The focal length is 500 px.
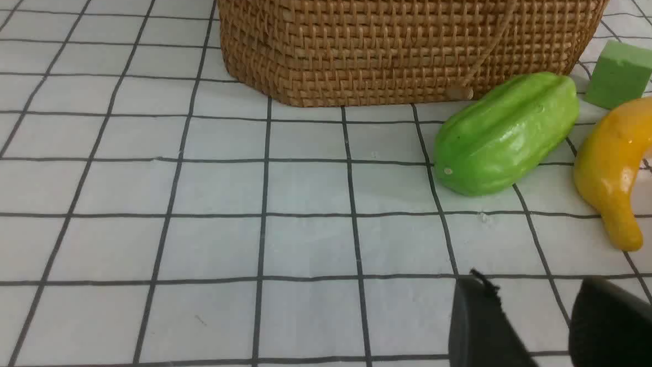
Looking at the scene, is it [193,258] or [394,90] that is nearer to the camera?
[193,258]

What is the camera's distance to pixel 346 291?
0.232 m

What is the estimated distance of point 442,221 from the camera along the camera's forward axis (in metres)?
0.267

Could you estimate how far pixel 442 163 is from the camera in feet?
0.895

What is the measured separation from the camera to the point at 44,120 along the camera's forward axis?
30.4 cm

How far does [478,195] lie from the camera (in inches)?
10.84

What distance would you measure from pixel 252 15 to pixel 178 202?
0.391ft

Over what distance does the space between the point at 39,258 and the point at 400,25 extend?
0.228 meters

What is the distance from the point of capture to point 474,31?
308mm

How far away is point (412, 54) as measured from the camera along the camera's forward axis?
12.30 inches

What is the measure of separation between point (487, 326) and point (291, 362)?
0.439 ft

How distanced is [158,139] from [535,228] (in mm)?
220

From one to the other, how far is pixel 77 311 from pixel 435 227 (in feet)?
0.572

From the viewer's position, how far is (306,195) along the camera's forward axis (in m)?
0.274

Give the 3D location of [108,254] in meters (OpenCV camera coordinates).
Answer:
(-0.103, 0.034, 0.240)

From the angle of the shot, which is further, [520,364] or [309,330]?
[309,330]

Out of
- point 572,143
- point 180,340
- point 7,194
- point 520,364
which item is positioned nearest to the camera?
point 520,364

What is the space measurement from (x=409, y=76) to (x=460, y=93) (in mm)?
42

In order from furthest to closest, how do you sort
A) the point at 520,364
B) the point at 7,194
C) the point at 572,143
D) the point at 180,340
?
the point at 572,143, the point at 7,194, the point at 180,340, the point at 520,364

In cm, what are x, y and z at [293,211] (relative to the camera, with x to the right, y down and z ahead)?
(-1.7, 1.5, 26.5)

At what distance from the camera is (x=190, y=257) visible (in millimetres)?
241

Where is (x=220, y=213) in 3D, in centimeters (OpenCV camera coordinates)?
(-5.5, 1.6, 26.1)

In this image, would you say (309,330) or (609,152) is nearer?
(309,330)
